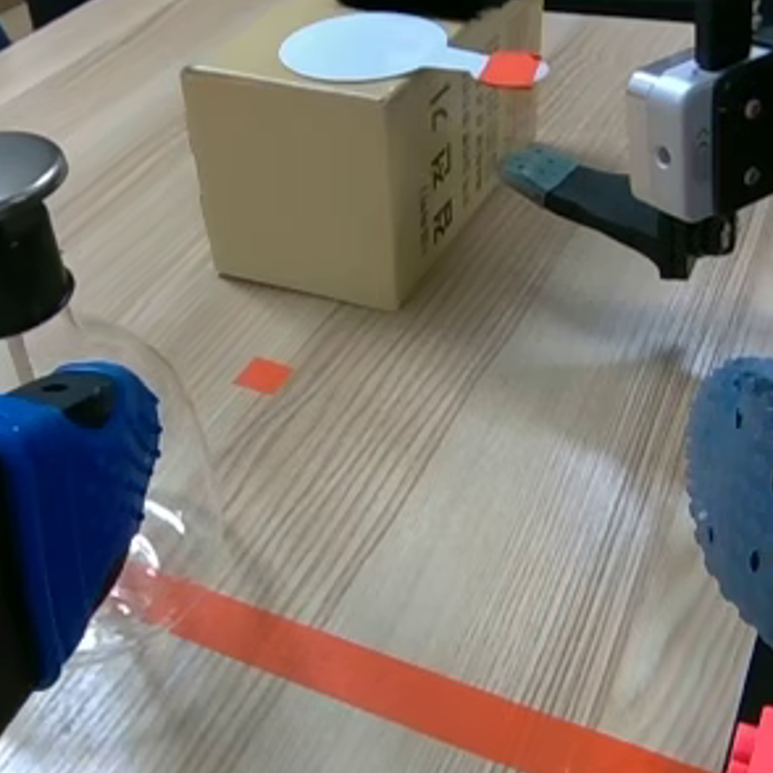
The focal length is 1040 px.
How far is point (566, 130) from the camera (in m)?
0.575
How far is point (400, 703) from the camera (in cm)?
30.2
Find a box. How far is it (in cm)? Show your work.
Pixel: (337, 187)
Endpoints: (239, 36), (442, 254)
Apparent size = √((442 − 239)² + (254 − 36)²) = 298 px
True size ≈ 13.2 cm
Distance from the camera = focal length × true size ÷ apparent size = 1040 × 13.2 ÷ 298 = 46.1 cm
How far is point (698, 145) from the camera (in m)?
0.287
